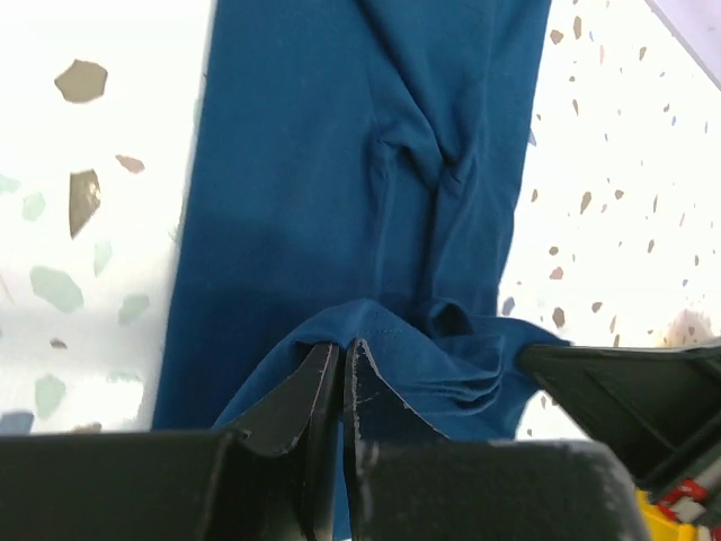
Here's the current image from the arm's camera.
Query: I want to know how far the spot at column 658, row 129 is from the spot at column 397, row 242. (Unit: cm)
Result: It comes to 35.9 cm.
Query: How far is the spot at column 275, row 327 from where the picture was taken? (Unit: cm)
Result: Roughly 21.6 cm from the viewpoint.
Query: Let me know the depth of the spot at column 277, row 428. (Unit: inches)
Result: Looks like 3.0 in.
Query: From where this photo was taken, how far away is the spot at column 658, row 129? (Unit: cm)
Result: It's 44.1 cm away.
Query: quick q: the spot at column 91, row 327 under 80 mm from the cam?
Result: No
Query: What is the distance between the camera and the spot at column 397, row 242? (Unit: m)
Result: I'd say 0.254 m.
